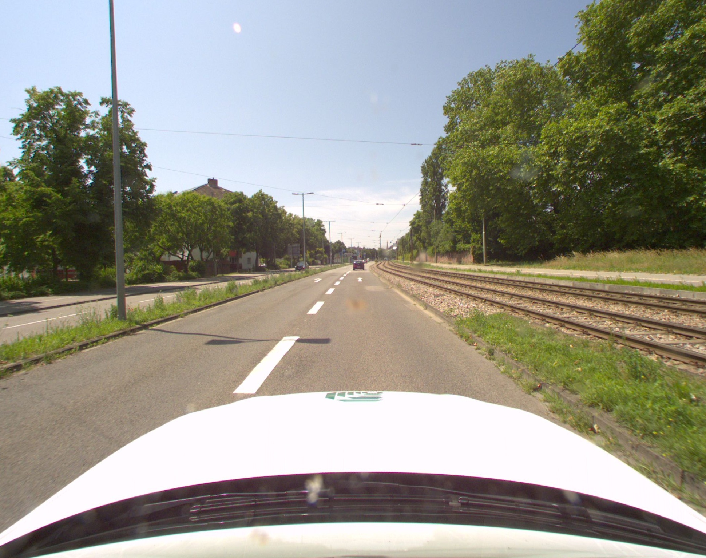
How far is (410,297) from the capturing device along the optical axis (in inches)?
536

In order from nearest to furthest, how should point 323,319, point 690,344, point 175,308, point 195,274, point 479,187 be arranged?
1. point 690,344
2. point 323,319
3. point 175,308
4. point 479,187
5. point 195,274

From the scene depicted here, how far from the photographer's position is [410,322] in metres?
8.44

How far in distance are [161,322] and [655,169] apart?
3030 cm

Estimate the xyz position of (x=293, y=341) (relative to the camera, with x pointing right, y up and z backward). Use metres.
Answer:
(-1.15, -1.18, -6.87)

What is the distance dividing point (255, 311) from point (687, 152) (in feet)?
114

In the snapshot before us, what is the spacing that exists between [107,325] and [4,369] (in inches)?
118

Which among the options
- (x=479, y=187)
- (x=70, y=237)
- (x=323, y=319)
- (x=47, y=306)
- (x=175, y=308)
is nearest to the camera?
(x=323, y=319)

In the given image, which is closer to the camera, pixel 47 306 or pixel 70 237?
pixel 47 306

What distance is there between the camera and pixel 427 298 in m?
12.7

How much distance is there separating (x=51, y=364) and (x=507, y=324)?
7.51 meters

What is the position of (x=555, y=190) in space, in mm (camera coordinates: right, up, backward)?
(17589, 7656, -30534)

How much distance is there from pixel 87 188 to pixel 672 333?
3112 centimetres

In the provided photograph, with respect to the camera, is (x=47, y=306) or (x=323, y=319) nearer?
(x=323, y=319)

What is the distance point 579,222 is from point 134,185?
35.4 meters

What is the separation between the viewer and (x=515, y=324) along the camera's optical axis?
21.5 ft

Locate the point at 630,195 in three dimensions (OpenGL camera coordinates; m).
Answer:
(18.68, 5.56, -23.71)

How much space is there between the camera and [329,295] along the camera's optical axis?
15549mm

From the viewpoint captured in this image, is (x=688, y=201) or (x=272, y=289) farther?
(x=688, y=201)

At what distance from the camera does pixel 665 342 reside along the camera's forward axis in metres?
5.67

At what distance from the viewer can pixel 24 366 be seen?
527cm

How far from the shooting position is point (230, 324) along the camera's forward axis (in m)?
8.65

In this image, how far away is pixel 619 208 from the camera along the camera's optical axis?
24.4 meters
